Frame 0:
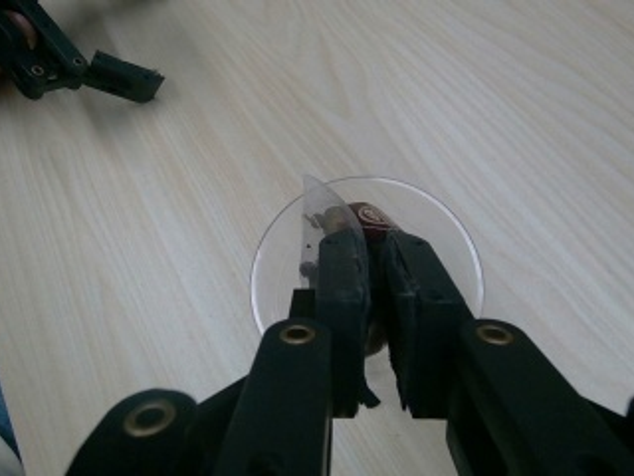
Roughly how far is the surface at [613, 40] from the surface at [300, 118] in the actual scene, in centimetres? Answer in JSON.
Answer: {"result_cm": 20.0}
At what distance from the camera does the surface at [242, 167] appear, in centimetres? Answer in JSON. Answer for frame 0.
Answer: {"result_cm": 25.8}
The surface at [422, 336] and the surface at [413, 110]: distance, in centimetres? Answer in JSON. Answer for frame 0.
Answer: {"result_cm": 20.7}
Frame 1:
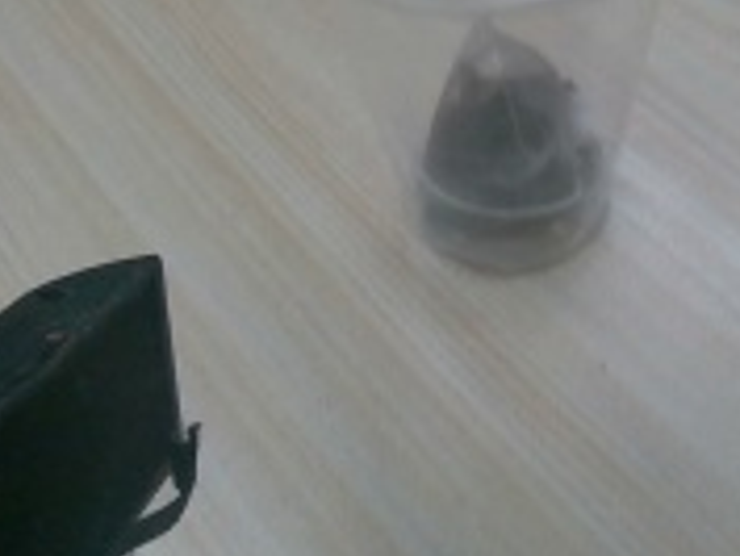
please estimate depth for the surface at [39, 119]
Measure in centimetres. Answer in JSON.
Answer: {"result_cm": 25.1}
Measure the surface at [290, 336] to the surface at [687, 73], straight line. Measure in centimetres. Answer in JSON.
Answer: {"result_cm": 12.1}
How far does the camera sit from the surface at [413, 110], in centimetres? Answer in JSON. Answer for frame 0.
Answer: {"result_cm": 25.8}
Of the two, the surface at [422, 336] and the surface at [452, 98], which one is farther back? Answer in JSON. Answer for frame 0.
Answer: {"result": "surface at [452, 98]"}
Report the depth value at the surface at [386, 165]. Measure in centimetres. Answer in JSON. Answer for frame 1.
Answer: {"result_cm": 22.7}
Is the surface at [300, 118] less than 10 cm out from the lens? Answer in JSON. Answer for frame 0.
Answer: {"result": false}
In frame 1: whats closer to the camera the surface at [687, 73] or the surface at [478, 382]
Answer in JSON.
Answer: {"result": "surface at [478, 382]"}
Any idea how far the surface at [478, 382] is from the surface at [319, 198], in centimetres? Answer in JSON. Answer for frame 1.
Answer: {"result_cm": 6.2}
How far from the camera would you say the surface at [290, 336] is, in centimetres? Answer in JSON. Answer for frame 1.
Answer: {"result_cm": 20.8}
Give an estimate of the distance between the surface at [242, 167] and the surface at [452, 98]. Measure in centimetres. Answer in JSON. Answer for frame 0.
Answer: {"result_cm": 13.3}
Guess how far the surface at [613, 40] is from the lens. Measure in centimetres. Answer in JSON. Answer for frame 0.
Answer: {"result_cm": 25.8}
